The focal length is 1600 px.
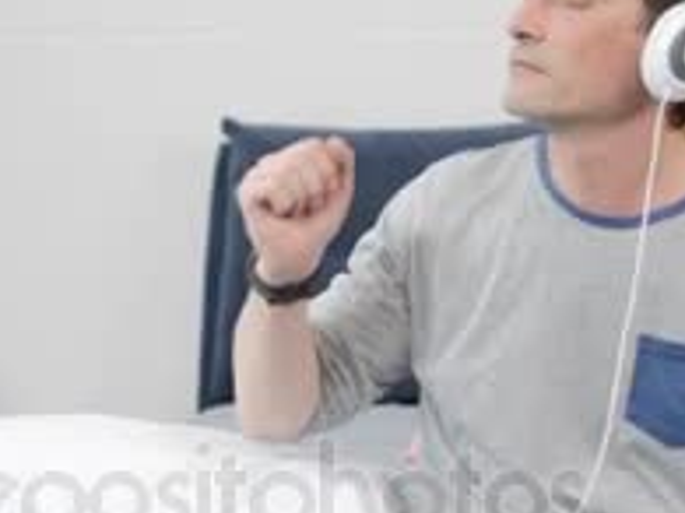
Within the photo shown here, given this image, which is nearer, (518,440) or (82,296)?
(518,440)

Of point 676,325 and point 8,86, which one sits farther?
point 8,86

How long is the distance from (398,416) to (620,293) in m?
0.92

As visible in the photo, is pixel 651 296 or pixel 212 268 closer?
pixel 651 296

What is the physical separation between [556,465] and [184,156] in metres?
1.44

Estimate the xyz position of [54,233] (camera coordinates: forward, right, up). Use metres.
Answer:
(2.78, -0.51, 0.04)

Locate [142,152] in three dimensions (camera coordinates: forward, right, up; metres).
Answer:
(2.74, -0.34, 0.18)

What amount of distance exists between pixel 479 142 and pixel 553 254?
1.04 metres

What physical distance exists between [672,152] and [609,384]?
0.75ft

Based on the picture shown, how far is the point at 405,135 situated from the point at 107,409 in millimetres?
751

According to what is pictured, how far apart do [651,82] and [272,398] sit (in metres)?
0.44

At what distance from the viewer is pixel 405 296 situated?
1.53 m

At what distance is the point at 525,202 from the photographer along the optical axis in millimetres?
1466

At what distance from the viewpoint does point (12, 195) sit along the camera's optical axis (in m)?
2.79

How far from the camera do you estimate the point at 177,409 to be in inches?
109

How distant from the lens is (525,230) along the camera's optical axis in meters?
1.45

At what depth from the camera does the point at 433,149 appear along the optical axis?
7.99ft

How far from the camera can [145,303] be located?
277cm

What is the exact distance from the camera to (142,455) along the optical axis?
1527 millimetres

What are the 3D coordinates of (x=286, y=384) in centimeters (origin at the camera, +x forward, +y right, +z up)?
(146, -5, -12)

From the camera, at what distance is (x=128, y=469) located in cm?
150
